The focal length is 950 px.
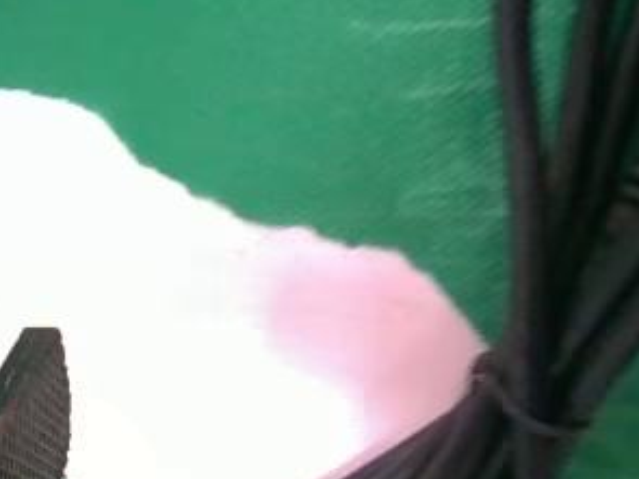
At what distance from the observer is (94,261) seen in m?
0.185

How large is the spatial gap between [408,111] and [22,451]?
0.084 meters

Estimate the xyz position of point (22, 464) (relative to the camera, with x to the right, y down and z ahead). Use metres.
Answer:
(-0.042, 0.032, 0.132)

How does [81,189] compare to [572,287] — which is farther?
[81,189]

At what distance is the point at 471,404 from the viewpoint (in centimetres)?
15.5

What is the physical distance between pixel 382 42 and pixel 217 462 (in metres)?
0.089

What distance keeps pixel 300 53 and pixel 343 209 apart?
0.028 meters

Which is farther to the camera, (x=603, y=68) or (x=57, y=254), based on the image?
(x=57, y=254)

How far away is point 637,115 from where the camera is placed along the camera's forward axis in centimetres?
14.4

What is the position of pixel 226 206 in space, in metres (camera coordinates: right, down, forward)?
(-0.017, -0.006, 0.176)

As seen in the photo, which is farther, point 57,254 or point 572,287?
point 57,254

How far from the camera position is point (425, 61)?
16.1cm

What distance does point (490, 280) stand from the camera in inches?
6.57

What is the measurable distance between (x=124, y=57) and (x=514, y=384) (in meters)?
0.090

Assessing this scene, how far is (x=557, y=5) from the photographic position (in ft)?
0.496

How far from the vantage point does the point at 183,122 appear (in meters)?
0.174

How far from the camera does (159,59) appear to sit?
0.172 m
